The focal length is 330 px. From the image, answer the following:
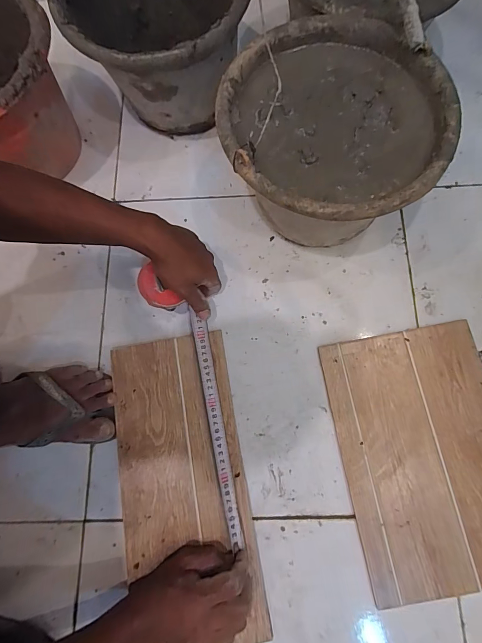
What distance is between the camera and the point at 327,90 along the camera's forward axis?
0.407m

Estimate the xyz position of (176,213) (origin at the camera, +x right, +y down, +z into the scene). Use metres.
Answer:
(-0.111, -0.189, 0.573)

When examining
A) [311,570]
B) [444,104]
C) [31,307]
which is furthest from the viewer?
[31,307]

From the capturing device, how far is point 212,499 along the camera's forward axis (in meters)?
0.472

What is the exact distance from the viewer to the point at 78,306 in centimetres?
56.0

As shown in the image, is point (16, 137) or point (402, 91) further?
point (16, 137)

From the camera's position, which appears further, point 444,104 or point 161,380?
point 161,380

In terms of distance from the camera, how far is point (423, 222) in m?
0.533

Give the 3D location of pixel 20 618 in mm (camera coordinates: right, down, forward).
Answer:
(-287, 386, 482)

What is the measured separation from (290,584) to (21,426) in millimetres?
411

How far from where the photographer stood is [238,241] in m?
0.555

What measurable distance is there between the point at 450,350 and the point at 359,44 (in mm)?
442

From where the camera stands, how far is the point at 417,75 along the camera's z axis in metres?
0.389

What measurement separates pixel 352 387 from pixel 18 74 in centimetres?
60.0

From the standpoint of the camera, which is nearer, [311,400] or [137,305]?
[311,400]

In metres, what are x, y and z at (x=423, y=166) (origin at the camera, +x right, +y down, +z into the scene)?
(0.209, -0.177, 0.360)

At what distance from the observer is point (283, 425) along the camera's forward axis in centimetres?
49.7

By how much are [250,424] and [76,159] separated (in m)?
0.564

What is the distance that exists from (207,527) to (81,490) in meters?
0.191

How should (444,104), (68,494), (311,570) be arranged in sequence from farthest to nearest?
(68,494) > (311,570) > (444,104)

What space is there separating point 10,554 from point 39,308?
1.144 feet

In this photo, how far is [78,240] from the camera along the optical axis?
0.412m

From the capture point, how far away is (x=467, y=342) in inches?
19.12
